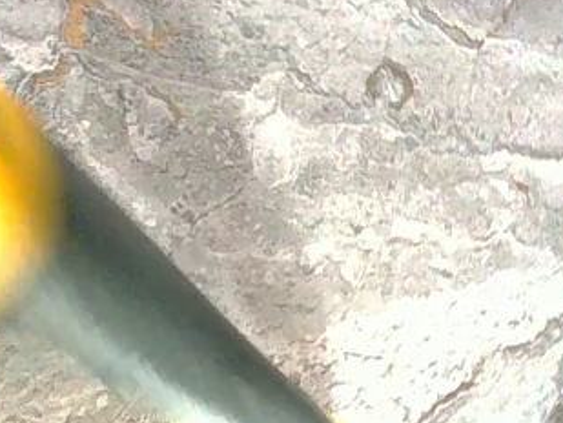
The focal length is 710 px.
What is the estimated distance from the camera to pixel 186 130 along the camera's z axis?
14.6cm

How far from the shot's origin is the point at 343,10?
0.540 ft

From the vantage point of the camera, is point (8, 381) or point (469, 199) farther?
point (469, 199)

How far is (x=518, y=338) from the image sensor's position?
208 millimetres

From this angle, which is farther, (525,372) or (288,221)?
(525,372)

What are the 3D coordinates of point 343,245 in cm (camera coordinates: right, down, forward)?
(1.5, 0.8, 17.0)

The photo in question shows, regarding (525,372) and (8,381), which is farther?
(525,372)

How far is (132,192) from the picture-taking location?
14.1 cm

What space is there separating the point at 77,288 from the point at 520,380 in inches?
5.50

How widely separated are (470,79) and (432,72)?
1.4 cm

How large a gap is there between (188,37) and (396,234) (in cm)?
7.1

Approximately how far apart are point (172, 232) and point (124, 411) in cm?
3.8

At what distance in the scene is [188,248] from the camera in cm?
14.9

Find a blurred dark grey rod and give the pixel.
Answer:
(153, 345)

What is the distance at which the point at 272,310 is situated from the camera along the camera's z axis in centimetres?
16.1

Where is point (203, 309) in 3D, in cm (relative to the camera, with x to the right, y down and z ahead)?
(-1.6, 2.0, 14.8)

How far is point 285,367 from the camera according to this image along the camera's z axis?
0.540ft

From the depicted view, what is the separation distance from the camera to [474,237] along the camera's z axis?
0.194 metres
